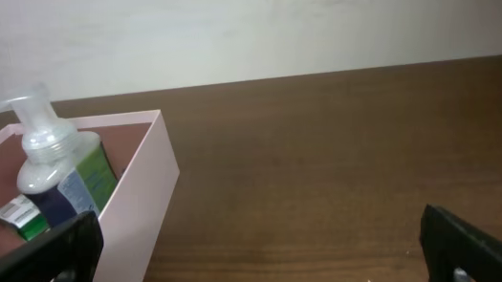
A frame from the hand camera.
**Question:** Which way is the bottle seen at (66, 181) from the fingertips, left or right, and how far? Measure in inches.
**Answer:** 6.1 inches to the left.

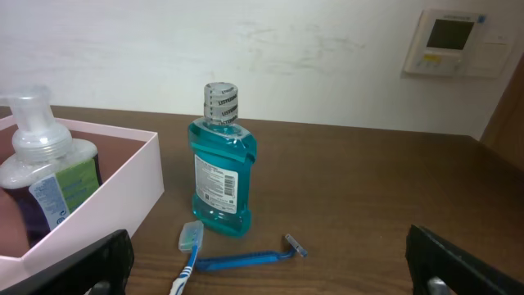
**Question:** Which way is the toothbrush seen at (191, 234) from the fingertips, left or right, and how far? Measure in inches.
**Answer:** 3.1 inches to the left.

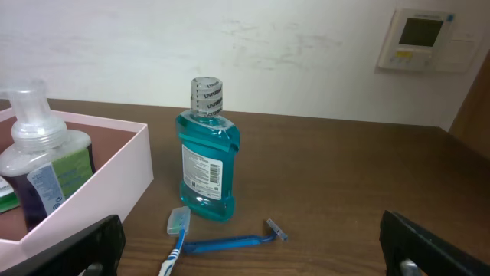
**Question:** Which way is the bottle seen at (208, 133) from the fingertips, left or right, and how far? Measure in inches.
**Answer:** 1.4 inches to the left.

